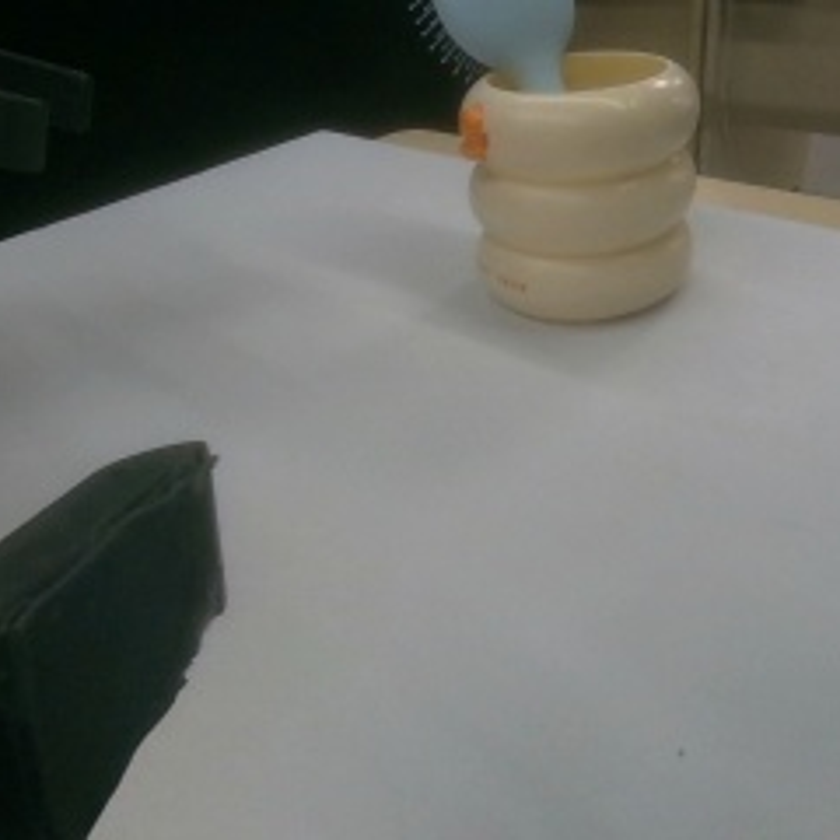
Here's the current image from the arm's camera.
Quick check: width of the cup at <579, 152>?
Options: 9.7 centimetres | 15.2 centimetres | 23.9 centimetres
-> 9.7 centimetres
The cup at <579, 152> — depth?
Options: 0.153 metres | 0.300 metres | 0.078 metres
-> 0.300 metres
